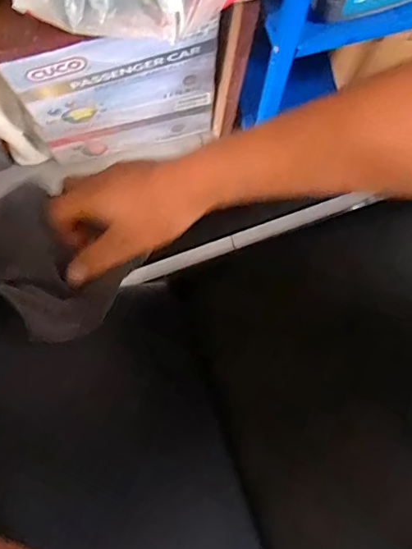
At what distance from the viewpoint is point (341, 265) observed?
27.37 inches

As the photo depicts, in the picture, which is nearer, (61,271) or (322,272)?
(61,271)

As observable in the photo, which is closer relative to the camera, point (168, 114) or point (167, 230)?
point (167, 230)

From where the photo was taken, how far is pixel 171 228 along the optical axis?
0.355 metres

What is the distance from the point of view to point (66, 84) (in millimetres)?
686

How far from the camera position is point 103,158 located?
102.1 centimetres

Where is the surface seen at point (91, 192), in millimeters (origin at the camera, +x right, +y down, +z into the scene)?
(-90, -65, 349)

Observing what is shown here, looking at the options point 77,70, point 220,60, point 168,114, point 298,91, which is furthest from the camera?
point 298,91

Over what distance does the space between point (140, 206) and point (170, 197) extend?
24 mm

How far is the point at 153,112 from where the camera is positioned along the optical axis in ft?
2.876

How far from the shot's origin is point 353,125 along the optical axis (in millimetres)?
292

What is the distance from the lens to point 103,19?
1.727 feet

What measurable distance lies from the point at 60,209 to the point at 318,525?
1.770 feet

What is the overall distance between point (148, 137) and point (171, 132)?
2.14 inches

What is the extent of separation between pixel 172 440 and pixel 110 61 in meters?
0.562

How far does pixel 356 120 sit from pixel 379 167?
0.038 metres

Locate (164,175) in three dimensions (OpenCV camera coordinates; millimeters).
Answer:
(-31, -75, 334)

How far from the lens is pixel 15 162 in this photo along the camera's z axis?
0.987 metres

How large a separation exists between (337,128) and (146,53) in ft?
1.588

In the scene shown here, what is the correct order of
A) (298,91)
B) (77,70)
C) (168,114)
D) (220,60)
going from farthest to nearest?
(298,91)
(168,114)
(220,60)
(77,70)

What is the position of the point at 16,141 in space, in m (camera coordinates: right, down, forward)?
(-0.385, -0.270, 0.884)

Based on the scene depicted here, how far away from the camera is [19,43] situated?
1.826ft

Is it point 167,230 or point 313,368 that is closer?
point 167,230
